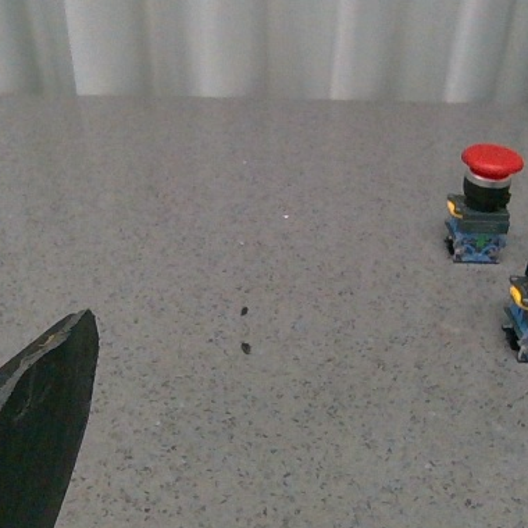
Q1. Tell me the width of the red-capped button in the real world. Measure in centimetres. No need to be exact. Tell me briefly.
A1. Roughly 4 centimeters.

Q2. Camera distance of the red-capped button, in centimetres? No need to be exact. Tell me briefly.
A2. Close to 35 centimeters.

